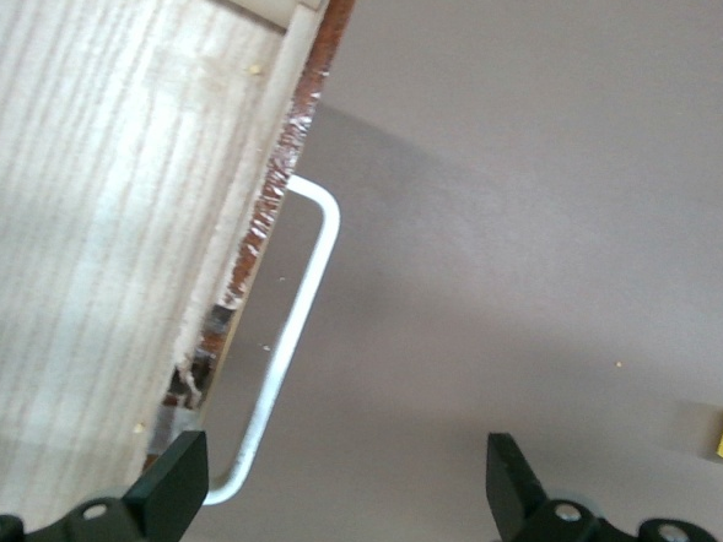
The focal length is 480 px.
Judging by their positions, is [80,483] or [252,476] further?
[252,476]

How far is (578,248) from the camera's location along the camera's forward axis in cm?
40.6

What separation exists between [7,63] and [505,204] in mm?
329

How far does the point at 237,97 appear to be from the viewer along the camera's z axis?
0.791 feet

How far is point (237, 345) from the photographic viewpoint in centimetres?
36.7

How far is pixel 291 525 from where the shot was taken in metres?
0.39

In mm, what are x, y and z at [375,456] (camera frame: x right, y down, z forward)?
(12, 156, 395)

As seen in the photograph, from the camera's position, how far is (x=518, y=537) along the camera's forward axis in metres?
0.09

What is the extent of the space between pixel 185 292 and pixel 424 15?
0.28 metres

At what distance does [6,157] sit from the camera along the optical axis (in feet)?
0.75

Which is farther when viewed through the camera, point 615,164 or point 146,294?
point 615,164

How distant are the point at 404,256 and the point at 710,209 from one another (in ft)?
0.96

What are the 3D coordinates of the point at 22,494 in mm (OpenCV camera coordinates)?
(-172, 114, 245)

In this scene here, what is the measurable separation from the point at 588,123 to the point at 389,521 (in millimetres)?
380

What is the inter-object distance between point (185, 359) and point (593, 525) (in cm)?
16.0

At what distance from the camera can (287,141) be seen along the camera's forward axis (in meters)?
0.19

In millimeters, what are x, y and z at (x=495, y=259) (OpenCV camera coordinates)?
(112, -10, 394)

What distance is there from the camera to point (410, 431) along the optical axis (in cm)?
39.7

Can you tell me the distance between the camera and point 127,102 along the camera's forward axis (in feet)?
0.77

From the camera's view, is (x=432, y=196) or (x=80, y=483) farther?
(x=432, y=196)

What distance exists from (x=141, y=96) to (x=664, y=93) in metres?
0.41

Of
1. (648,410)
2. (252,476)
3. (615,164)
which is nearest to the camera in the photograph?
(252,476)

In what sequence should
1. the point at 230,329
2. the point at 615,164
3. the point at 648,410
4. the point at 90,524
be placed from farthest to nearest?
the point at 648,410 → the point at 615,164 → the point at 230,329 → the point at 90,524
